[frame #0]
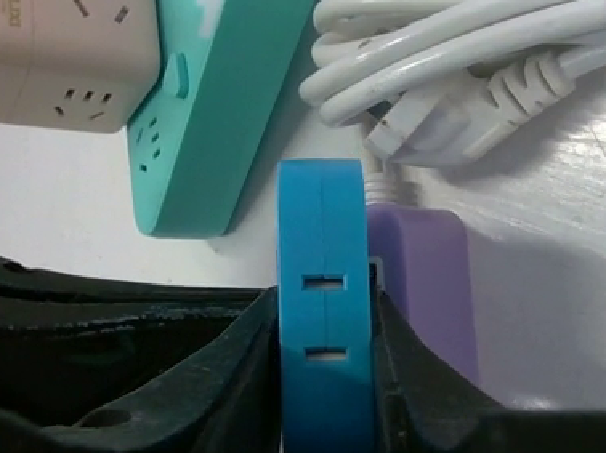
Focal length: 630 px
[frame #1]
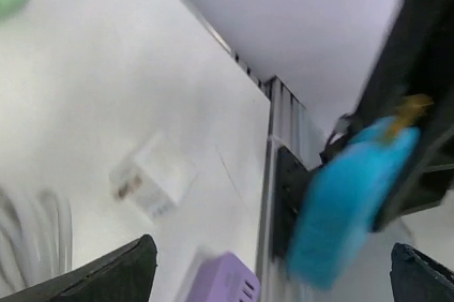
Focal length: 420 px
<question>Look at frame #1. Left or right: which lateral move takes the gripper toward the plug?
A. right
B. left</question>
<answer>A</answer>
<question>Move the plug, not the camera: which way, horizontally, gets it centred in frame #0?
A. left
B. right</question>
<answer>B</answer>
